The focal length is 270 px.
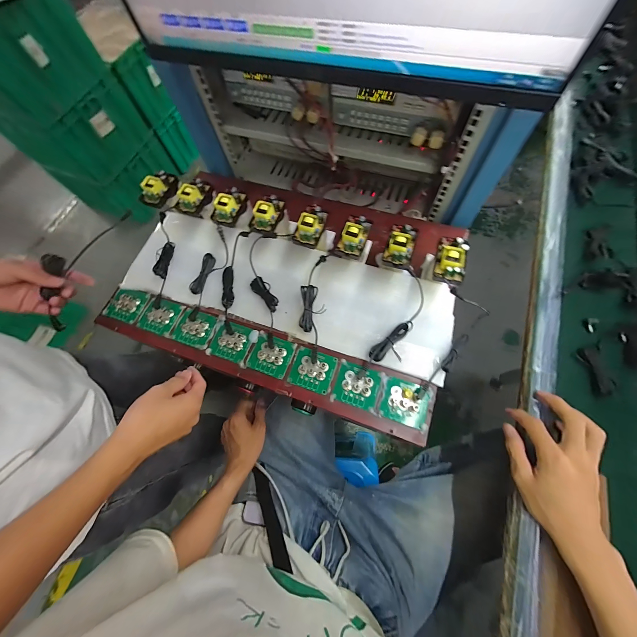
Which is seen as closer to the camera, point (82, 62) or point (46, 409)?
point (46, 409)

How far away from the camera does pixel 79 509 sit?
0.258 meters

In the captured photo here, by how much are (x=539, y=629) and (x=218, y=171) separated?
94.8 cm

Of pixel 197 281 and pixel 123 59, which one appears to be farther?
pixel 123 59

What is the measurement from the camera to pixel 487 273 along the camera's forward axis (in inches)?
51.73

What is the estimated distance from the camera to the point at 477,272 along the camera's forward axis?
133.9cm

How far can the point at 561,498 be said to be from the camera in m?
0.315

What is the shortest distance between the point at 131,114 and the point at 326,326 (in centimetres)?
156.5

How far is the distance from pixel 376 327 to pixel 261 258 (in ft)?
0.800

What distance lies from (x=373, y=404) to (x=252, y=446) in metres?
0.260

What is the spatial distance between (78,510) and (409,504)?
1.674 feet

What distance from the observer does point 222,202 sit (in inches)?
17.73

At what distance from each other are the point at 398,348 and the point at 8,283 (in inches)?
23.54

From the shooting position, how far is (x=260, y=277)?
1.572ft

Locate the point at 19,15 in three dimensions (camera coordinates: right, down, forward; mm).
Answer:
(-947, -957, 860)

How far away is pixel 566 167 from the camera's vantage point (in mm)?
554

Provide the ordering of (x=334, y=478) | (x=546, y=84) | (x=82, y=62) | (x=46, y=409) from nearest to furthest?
(x=546, y=84), (x=46, y=409), (x=334, y=478), (x=82, y=62)

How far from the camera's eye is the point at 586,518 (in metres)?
0.306

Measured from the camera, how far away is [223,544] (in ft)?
1.429

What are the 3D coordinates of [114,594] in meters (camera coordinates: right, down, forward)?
(-0.208, 0.281, 0.277)

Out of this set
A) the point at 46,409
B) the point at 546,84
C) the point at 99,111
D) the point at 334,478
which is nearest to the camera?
the point at 546,84

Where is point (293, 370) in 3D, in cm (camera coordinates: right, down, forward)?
(-4.0, 8.4, 43.7)

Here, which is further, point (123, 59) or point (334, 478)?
point (123, 59)
